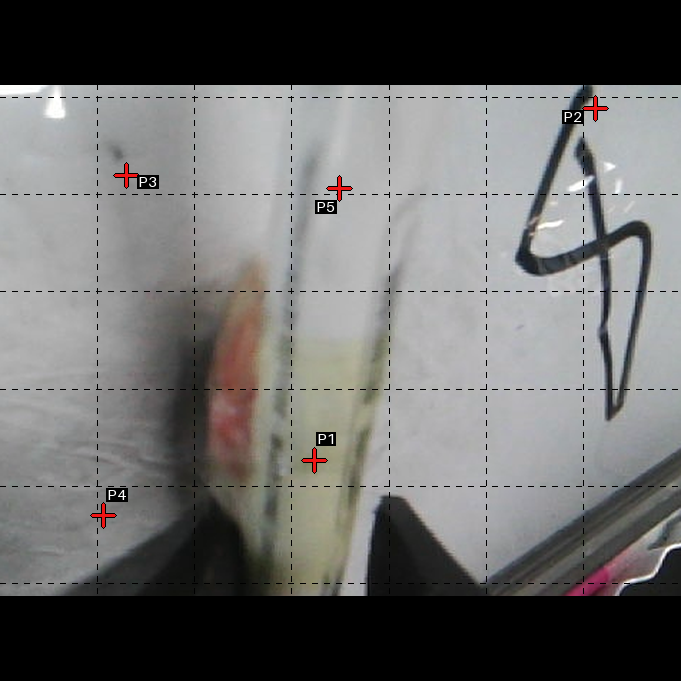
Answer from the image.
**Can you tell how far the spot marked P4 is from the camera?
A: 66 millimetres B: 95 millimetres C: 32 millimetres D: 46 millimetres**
B

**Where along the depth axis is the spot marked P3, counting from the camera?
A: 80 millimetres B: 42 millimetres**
A

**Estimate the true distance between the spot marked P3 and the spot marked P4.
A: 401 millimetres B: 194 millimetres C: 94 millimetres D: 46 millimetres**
D

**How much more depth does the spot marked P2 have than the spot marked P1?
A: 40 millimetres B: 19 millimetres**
A

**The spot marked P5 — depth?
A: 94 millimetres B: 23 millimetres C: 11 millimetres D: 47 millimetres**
A

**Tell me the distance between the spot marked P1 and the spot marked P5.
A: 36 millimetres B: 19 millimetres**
A

